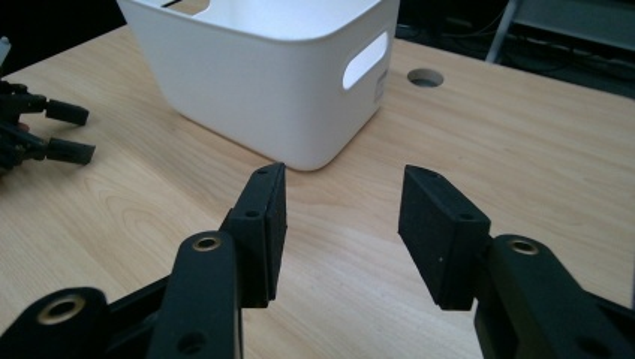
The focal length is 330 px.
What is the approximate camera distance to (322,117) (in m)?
0.28

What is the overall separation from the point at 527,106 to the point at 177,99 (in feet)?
1.38

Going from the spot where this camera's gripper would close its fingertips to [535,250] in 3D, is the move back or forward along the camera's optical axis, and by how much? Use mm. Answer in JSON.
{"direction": "back", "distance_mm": 46}

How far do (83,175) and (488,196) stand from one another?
42.3 centimetres

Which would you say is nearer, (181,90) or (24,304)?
(24,304)

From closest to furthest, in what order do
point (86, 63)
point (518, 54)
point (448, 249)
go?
point (448, 249) < point (86, 63) < point (518, 54)

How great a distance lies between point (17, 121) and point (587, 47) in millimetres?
2169

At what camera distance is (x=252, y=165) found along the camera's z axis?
1.154ft

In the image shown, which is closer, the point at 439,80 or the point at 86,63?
the point at 439,80

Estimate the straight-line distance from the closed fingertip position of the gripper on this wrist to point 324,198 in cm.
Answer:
20.5

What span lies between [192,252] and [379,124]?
34.4 centimetres

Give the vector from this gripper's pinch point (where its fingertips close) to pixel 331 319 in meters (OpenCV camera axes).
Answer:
(0.002, 0.098, 0.129)

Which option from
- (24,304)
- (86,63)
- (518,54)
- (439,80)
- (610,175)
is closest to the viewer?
(24,304)

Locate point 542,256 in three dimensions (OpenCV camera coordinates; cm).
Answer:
(4.5, 1.6, 6.5)

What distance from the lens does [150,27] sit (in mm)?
301

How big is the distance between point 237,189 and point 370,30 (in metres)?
0.19

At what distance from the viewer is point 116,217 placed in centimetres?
31.3

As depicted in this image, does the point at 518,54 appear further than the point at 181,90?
Yes

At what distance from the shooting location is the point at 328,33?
8.90 inches

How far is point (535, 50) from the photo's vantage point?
1670 millimetres

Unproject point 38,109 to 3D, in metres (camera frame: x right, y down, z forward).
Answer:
(-0.324, -0.081, 0.376)

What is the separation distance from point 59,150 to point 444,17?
2.00 metres

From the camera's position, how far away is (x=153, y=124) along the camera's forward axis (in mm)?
407

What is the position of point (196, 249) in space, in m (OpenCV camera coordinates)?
(-0.025, 0.015, 0.068)

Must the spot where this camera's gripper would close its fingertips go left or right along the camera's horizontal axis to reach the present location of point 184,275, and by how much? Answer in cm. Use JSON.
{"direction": "left", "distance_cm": 3.3}

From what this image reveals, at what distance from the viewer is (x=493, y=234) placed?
282 millimetres

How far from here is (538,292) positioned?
0.183 feet
